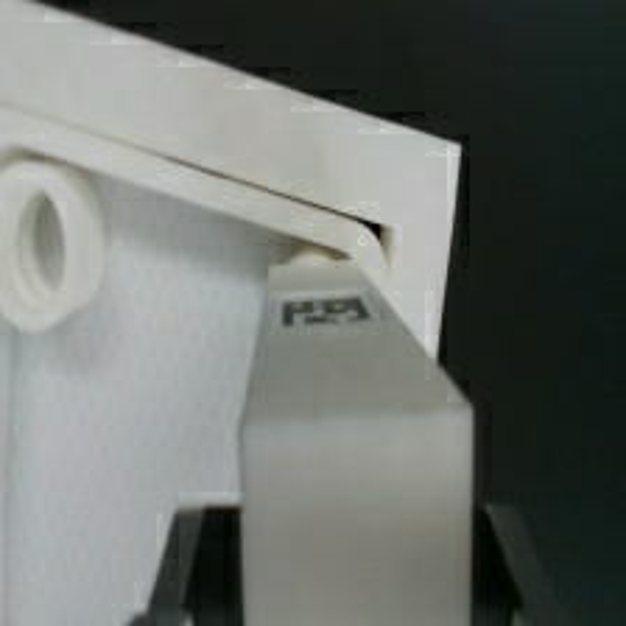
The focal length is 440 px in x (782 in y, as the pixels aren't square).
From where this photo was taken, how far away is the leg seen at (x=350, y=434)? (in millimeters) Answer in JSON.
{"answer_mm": 65}

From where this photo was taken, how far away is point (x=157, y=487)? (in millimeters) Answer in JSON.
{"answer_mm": 190}

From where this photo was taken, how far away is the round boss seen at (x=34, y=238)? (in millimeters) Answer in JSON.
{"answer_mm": 172}

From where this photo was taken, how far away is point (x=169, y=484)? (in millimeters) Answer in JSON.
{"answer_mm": 190}

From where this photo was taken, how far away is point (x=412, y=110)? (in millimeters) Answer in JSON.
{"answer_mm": 185}

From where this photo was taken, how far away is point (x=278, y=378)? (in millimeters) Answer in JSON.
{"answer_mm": 75}

